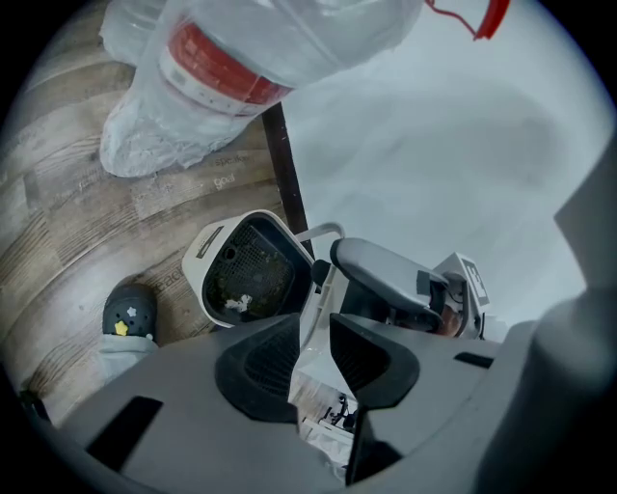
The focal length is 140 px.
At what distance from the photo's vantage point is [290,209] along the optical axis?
0.48 meters

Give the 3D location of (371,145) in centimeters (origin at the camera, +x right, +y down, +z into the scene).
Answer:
(14.4, -23.8, 28.6)

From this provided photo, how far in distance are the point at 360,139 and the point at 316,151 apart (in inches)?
4.70

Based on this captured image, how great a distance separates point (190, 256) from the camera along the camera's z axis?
0.23 meters

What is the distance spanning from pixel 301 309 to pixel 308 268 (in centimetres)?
9.8

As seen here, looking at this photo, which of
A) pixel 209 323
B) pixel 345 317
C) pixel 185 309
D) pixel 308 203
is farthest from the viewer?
pixel 308 203

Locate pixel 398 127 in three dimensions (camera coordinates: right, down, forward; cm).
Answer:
(19.4, -26.1, 23.8)

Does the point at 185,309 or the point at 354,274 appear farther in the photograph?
the point at 185,309

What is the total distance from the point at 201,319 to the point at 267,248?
251 millimetres

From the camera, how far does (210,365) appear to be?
0.134 ft

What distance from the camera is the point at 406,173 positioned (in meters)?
0.28

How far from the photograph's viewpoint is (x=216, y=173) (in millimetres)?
288

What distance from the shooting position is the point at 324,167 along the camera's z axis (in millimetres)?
368

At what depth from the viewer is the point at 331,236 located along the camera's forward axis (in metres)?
0.47

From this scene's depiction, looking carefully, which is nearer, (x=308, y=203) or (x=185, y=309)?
(x=185, y=309)

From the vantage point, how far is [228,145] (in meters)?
0.30

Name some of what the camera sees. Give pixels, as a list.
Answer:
- dark shoe [130,314]

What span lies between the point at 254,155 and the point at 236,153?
0.186 ft
